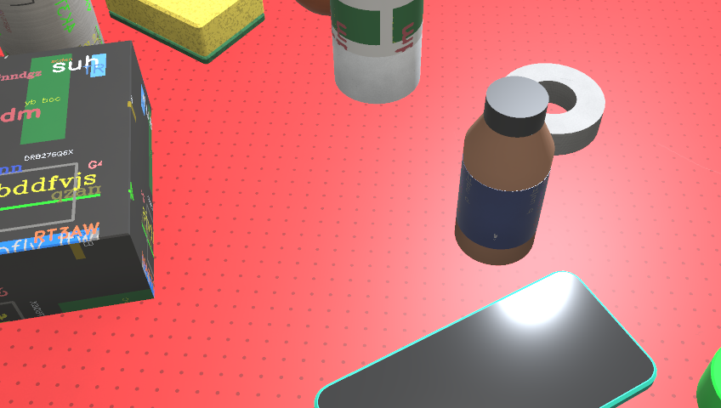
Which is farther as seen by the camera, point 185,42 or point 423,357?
point 185,42

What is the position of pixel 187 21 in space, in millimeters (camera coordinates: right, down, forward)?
(-119, -125, 551)

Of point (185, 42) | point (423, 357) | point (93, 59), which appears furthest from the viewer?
point (185, 42)

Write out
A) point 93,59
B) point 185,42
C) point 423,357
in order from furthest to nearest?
point 185,42 → point 93,59 → point 423,357

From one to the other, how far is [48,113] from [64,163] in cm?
4.4

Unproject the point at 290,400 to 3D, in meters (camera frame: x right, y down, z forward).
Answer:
(-0.035, 0.098, 0.401)

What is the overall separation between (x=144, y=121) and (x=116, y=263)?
120 millimetres

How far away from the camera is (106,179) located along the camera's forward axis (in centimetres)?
42.3

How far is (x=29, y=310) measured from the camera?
43.0cm

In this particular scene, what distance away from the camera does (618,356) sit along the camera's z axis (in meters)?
0.40

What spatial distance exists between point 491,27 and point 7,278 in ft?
1.23

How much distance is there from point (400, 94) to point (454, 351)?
20.1cm

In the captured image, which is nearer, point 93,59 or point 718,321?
point 718,321

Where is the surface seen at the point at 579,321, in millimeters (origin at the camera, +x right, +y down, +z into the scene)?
(114, 61, 417)

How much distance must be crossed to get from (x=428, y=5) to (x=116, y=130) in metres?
0.27

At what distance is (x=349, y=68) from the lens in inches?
20.74

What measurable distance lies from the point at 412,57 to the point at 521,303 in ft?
0.61

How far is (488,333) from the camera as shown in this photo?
414 mm

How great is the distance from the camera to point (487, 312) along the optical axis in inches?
16.63

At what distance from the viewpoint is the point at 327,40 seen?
1.928ft

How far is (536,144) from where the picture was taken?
393 mm

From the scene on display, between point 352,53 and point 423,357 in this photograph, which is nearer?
point 423,357

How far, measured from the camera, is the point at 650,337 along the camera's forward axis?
0.42 meters
